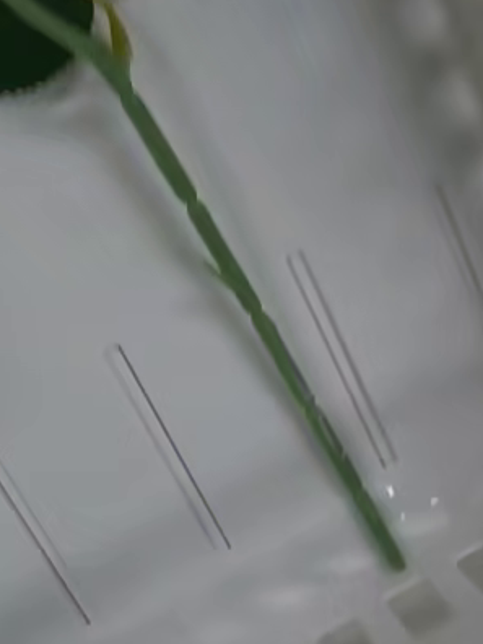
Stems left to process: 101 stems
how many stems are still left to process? 101 stems
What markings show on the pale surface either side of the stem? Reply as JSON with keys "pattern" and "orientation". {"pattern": "thin dark straight lines, some in close pairs", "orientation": "diagonal, running from upper left to lower right"}
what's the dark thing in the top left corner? It's a dark green, rounded shape that looks like part of a leaf.
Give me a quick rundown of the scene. A long green plant stem lies diagonally over a pale grey-white surface marked with thin lines. Part of a dark green shape, probably a leaf, shows at the top left, and there are some squarish openings along the bottom right. The picture is a bit blurry, and no gripper fingers are visible.
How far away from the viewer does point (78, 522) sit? 0.192 m
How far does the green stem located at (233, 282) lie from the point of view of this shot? 0.187 m
